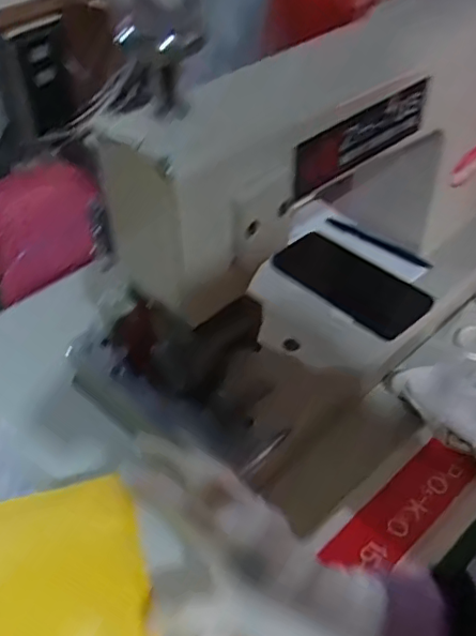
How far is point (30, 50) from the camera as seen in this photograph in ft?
5.740

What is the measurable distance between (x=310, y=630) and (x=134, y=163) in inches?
12.10

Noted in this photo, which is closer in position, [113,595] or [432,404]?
[113,595]

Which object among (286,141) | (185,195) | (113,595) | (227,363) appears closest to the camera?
(113,595)

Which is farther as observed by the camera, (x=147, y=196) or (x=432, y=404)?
(x=432, y=404)

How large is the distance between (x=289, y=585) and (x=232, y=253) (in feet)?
0.751

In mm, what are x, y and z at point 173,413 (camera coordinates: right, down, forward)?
(-58, 88, 535)

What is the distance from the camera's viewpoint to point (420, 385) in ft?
1.927

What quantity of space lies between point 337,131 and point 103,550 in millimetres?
337

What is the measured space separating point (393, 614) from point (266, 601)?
0.074m

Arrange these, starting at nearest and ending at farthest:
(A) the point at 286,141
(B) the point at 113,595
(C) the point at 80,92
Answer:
(B) the point at 113,595
(A) the point at 286,141
(C) the point at 80,92

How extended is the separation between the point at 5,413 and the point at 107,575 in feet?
0.897

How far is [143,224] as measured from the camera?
16.61 inches

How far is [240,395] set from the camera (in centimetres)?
55.5

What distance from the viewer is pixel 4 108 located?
1.679 m

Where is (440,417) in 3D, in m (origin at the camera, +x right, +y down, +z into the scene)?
(0.189, 0.094, 0.566)

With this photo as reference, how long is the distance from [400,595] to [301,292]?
0.364m

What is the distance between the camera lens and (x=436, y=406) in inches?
22.51

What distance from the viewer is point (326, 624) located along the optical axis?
34.4 cm

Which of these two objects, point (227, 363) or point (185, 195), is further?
point (227, 363)

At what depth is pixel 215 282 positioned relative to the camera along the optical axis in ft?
1.487

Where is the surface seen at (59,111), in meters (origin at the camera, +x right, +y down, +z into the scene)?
(-0.526, -0.593, 1.838)

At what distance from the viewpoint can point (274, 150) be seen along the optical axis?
45.1 cm
